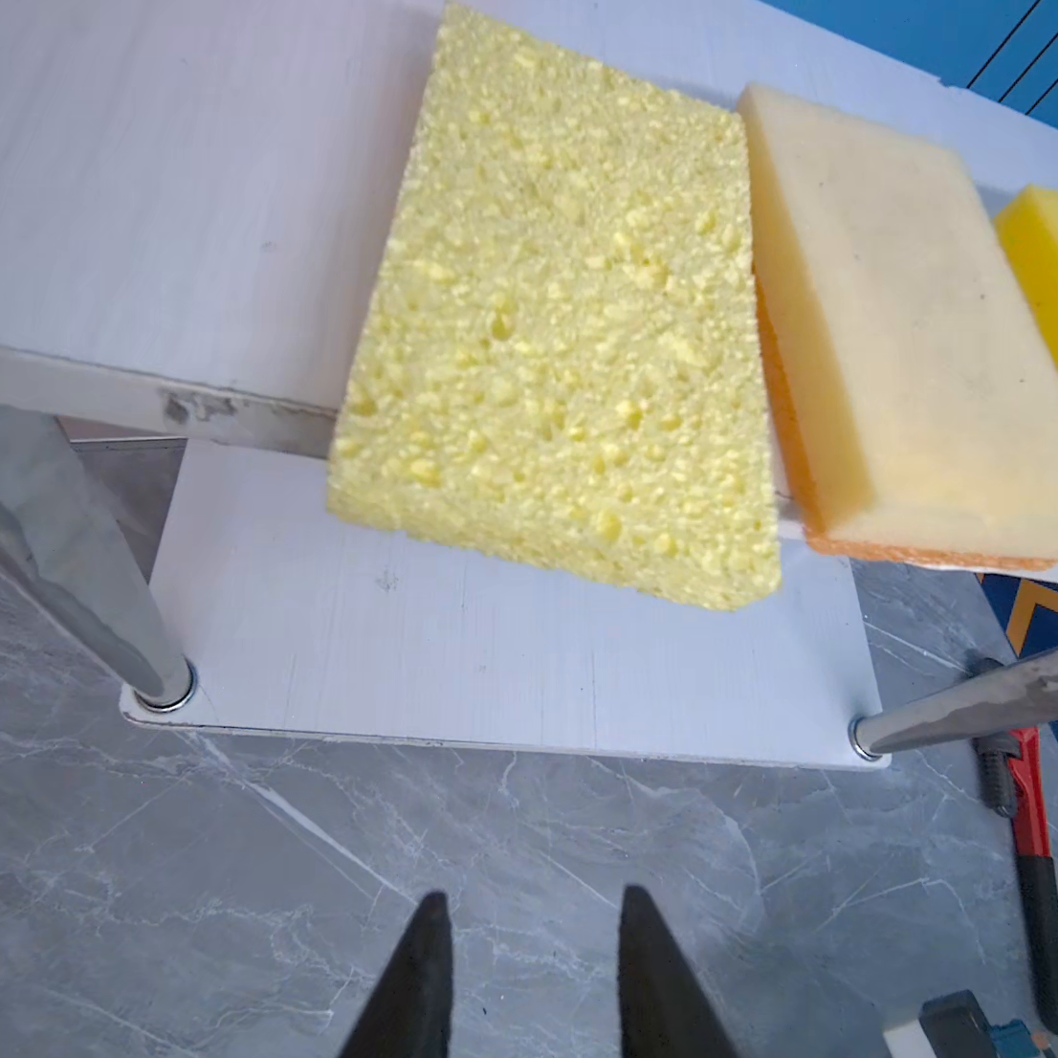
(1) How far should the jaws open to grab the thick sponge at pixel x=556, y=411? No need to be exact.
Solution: 75mm.
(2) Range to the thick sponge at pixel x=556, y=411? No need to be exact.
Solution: 108mm.
